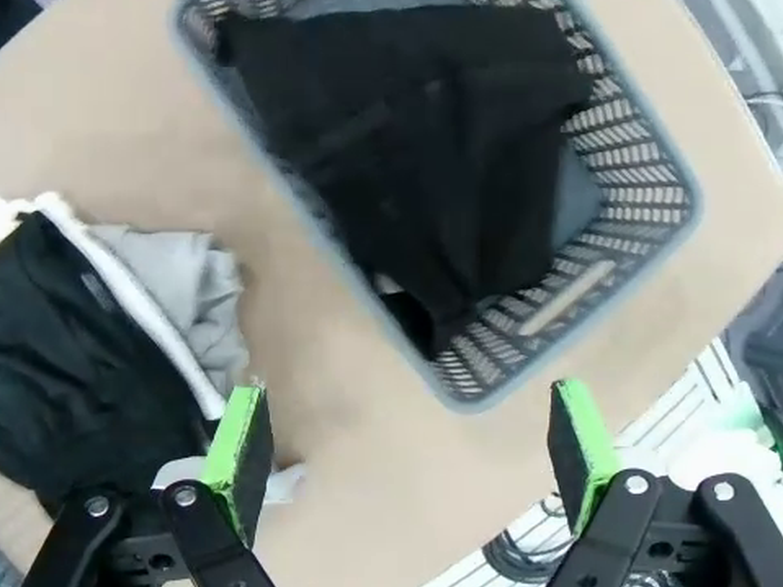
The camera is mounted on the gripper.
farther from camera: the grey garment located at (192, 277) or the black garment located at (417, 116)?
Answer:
The grey garment
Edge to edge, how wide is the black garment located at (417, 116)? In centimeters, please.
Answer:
Roughly 17.1 cm
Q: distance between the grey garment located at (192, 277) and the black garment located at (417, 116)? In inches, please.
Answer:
Roughly 7.7 in
